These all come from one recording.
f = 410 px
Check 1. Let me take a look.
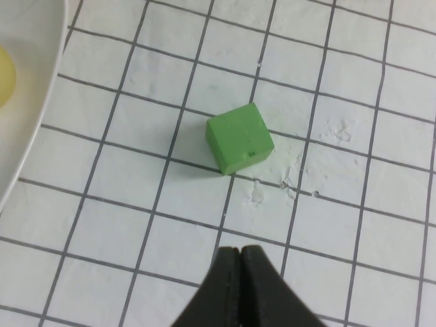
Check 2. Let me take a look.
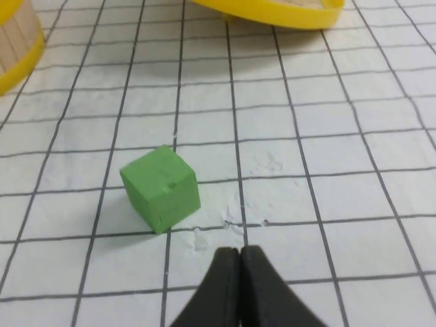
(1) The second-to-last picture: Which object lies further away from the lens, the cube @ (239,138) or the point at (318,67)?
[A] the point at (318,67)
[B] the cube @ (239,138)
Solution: [A]
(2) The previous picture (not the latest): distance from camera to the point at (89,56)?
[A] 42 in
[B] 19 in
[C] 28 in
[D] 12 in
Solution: [D]
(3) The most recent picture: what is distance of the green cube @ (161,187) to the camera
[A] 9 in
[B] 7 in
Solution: [A]
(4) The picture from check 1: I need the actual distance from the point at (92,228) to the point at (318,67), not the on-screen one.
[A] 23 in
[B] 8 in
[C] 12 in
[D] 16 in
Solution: [B]
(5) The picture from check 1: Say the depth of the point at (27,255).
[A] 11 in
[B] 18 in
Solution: [A]
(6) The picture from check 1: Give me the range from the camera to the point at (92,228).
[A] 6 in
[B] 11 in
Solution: [B]
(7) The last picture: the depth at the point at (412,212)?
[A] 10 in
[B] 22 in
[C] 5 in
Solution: [A]
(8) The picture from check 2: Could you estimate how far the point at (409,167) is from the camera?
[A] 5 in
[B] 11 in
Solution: [B]
